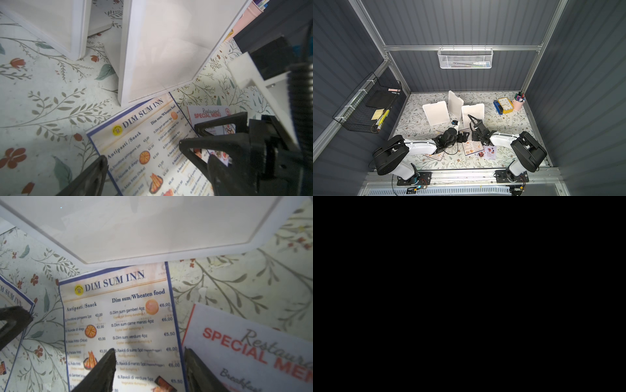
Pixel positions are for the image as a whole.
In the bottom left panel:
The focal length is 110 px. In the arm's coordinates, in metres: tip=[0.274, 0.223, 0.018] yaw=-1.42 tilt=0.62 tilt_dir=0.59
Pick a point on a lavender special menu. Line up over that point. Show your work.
Lavender special menu: pixel (245, 348)
Going straight down, the gripper lands at: (155, 350)
Offset right in the picture ~ 0.073 m
Offset up in the picture ~ 0.009 m
Picture right, in the arm's axes = (cos(yaw), sin(yaw)) = (cos(-1.42), sin(-1.42)) = (0.150, -0.989)
Picture up, in the arm's axes = (-sin(yaw), cos(yaw)) = (0.989, 0.150)
Move = offset right * picture right + offset up * picture up = 0.073 * (0.150, -0.989) + 0.009 * (0.989, 0.150) = (0.020, -0.071) m
New position = tip + move = (0.274, 0.223) + (0.020, -0.071) = (0.294, 0.152) m
Length of the move = sqrt(0.020**2 + (-0.071)**2) = 0.074 m
Lined up to begin with (within 0.02 m)? 0.074 >= 0.02, so no
